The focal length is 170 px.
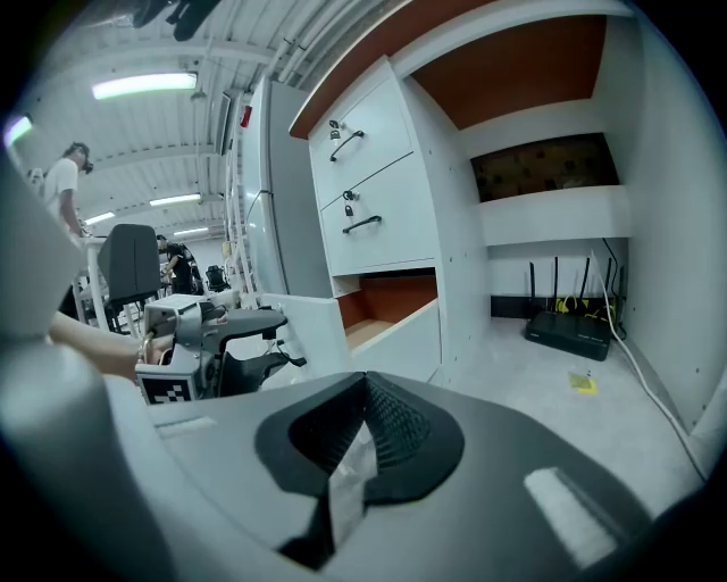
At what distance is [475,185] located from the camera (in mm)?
475

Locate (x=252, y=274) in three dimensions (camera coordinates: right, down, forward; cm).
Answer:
(-77.4, -8.2, 104.1)

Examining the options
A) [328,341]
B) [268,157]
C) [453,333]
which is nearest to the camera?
[328,341]

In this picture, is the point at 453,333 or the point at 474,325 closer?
the point at 453,333

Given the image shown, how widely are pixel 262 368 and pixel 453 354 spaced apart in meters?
0.314

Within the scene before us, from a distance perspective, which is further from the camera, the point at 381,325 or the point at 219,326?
the point at 381,325

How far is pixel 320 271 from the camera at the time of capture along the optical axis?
0.845 m

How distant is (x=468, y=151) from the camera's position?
45.1 centimetres

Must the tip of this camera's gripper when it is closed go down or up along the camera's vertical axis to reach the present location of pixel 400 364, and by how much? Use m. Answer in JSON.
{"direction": "down", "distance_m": 0.042}

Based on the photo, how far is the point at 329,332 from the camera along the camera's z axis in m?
0.145

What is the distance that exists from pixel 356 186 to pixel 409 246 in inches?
6.96

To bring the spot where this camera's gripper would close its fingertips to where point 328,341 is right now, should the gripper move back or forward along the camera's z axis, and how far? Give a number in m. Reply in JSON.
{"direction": "forward", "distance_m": 0.044}

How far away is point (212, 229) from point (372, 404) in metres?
7.637

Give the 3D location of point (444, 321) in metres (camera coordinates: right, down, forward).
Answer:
(0.126, 0.056, 0.259)

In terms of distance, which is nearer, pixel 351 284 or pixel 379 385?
pixel 379 385

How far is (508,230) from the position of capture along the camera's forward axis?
0.435m

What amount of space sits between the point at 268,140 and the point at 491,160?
98.8 cm

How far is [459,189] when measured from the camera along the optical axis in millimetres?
333

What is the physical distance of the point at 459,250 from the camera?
0.298 meters

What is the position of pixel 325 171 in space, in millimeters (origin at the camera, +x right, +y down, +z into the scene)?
(-106, -299, 389)

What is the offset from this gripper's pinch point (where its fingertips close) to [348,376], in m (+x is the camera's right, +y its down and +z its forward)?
(-0.004, 0.001, -0.010)

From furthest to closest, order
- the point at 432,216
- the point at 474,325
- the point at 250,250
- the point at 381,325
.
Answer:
the point at 250,250 → the point at 381,325 → the point at 474,325 → the point at 432,216

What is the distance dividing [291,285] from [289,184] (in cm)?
48.5

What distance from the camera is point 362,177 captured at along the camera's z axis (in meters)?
0.308

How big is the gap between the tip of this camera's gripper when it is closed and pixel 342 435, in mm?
43

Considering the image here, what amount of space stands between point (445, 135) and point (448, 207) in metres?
0.244

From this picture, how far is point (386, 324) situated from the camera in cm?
46.1
